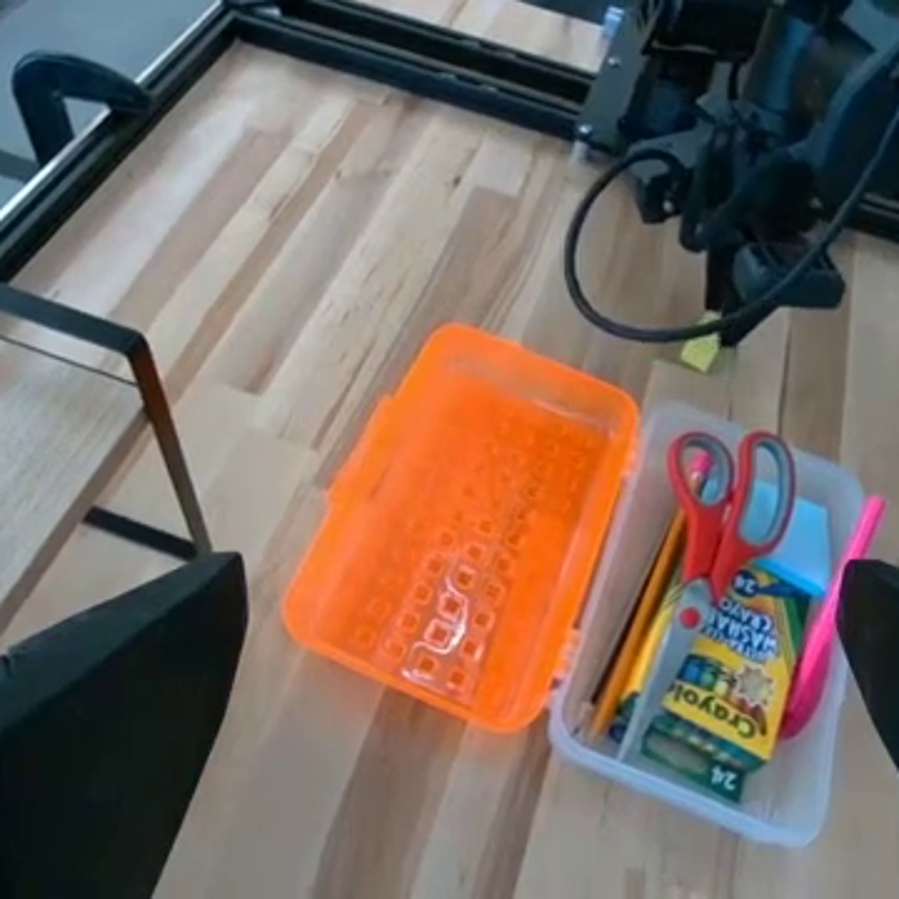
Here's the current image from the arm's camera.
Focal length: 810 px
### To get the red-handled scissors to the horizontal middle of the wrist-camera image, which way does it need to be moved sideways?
left

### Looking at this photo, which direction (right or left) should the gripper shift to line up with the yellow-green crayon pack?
right

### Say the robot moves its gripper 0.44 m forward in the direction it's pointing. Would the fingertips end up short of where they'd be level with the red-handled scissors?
no

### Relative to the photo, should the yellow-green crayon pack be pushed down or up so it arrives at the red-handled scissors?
up

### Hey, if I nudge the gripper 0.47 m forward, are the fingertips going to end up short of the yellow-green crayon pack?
no

